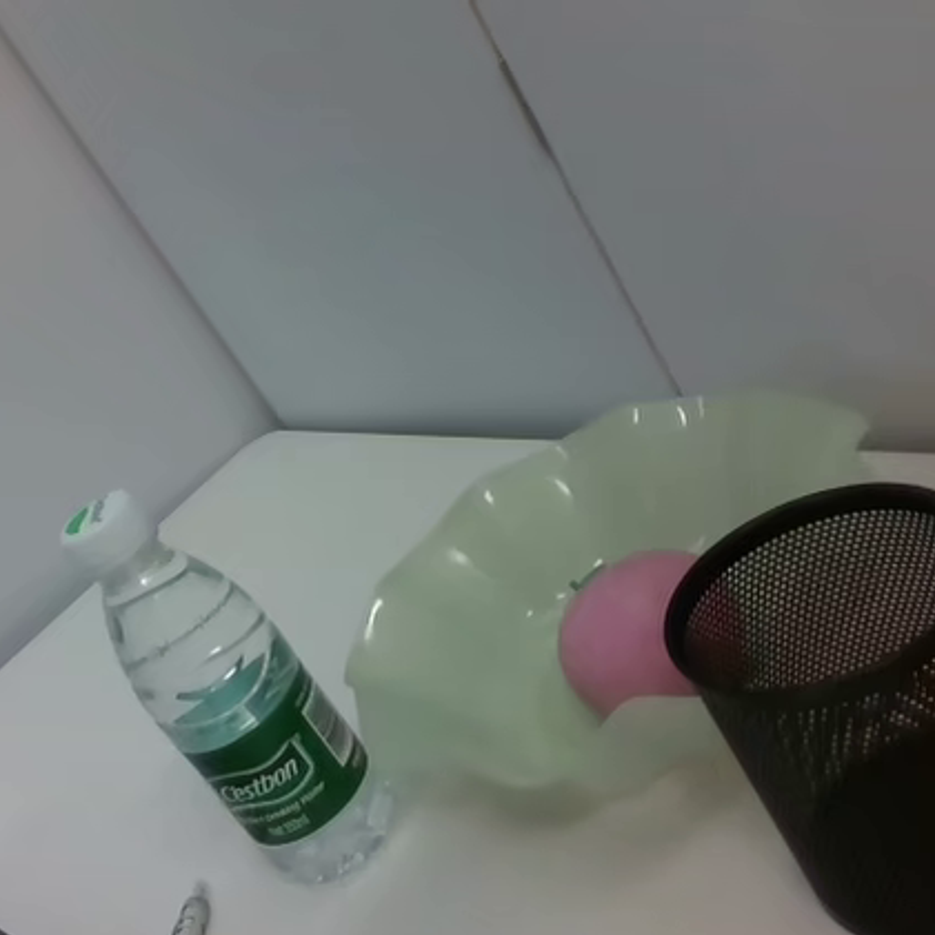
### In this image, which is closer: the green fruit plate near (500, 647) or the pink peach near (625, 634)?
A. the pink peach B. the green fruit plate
A

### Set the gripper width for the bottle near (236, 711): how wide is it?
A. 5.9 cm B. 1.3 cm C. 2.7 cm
A

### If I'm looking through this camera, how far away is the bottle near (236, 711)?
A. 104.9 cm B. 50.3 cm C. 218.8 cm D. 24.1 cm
B

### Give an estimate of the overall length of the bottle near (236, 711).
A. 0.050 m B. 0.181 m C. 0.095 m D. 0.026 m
B

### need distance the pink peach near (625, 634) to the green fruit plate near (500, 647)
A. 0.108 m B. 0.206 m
A

